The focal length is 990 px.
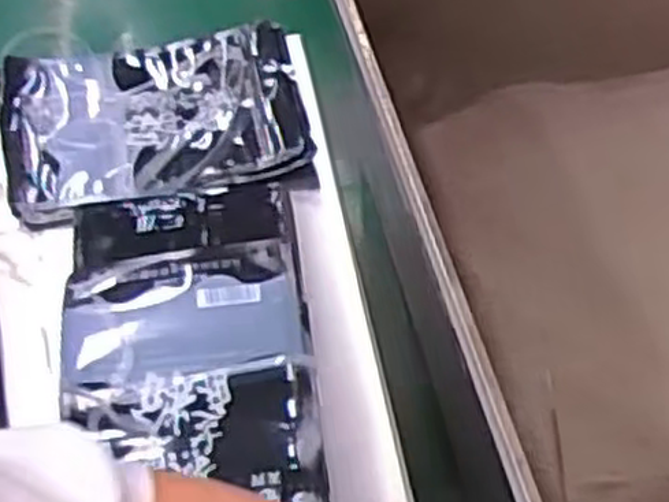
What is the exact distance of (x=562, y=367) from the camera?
1103 mm

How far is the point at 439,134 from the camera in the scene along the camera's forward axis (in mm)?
1346

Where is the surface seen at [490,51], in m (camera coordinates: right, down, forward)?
(0.197, -0.252, 1.267)

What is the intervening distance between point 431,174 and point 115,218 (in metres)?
0.59

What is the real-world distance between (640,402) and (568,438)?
8.9cm

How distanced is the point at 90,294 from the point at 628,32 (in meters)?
0.82

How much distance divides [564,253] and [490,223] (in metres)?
0.10

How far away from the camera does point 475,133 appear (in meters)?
1.33

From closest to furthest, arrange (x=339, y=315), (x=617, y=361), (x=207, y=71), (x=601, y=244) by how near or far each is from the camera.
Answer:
(x=339, y=315), (x=207, y=71), (x=617, y=361), (x=601, y=244)

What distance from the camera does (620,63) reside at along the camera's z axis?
1317 mm

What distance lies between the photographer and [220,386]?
729 mm

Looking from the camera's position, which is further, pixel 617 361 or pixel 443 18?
pixel 443 18

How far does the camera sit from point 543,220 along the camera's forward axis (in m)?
1.24

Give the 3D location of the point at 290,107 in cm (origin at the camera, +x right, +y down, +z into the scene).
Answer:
(-3.9, -12.8, 89.4)

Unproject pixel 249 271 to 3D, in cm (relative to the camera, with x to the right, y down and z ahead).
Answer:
(-6.6, 1.6, 77.7)

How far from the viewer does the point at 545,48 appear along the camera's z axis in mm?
1280

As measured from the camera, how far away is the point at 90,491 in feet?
1.13

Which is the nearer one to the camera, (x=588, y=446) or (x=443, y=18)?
(x=588, y=446)

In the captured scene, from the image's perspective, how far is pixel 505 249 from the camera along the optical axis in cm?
120.3

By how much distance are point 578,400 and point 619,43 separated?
491 mm

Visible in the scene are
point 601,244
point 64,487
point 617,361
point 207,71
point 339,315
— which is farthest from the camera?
point 601,244

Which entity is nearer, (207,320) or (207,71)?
(207,320)

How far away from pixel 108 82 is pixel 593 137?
2.127 feet
